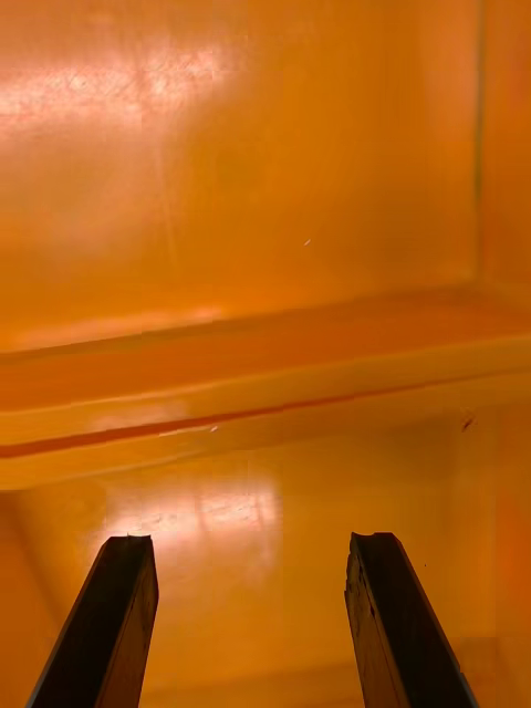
Depth estimate for the point at 360,444, please. Measure in meters. Answer in JSON. -> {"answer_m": 0.253}
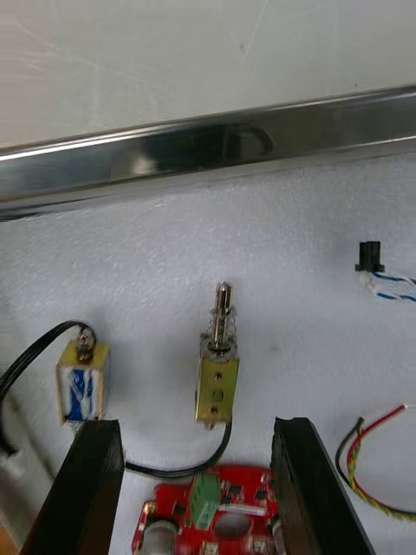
Depth estimate for the point at 206,225, please. Measure in meters. Answer in JSON. -> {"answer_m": 0.115}
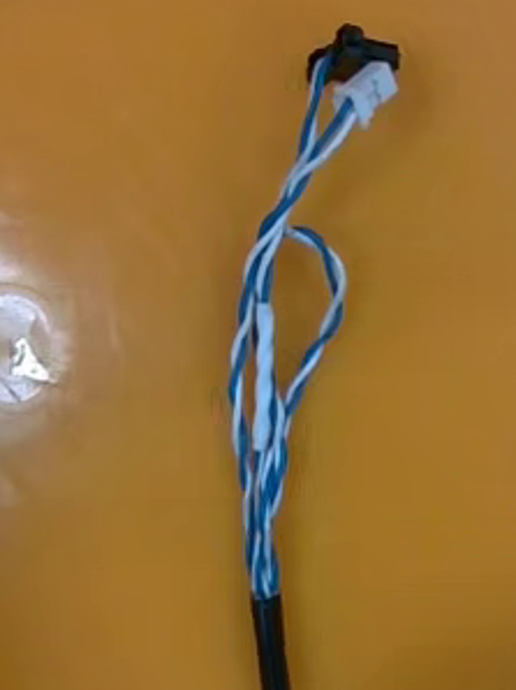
Depth estimate for the point at 260,295, please. Measure in meters. Answer in JSON. -> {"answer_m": 0.144}
